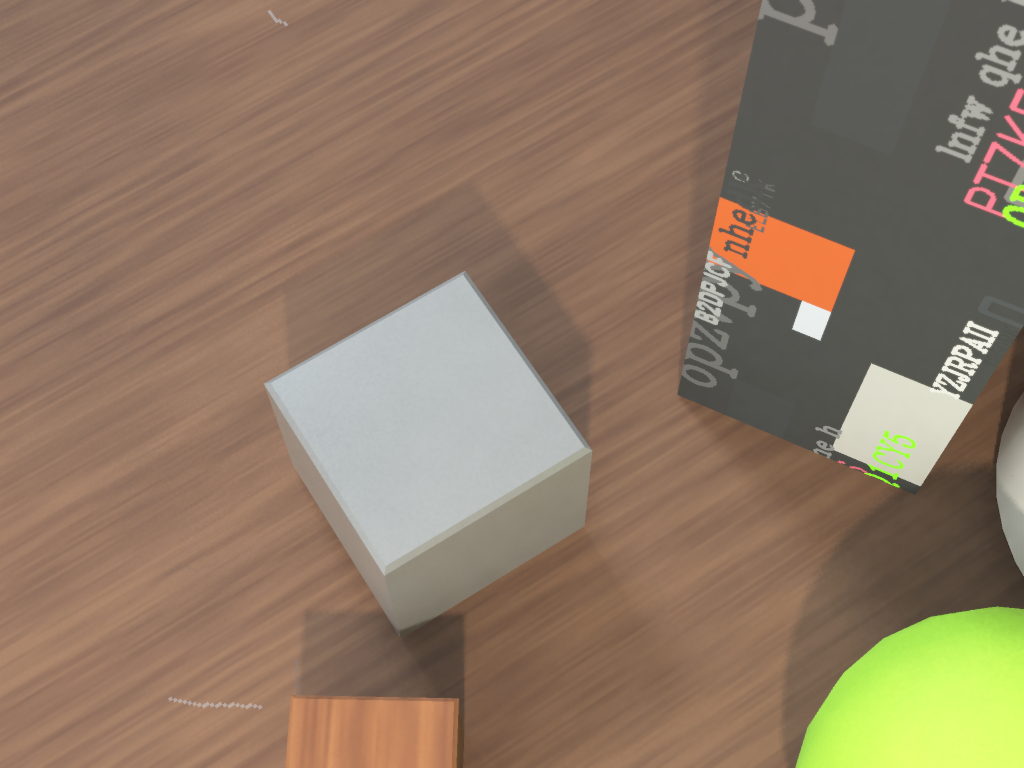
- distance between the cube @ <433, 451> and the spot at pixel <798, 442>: 9.2 cm
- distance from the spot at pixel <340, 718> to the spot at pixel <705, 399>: 11.1 cm
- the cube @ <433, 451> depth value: 31.0 cm
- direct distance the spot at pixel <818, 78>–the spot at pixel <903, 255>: 4.4 cm
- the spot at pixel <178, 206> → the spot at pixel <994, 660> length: 21.7 cm
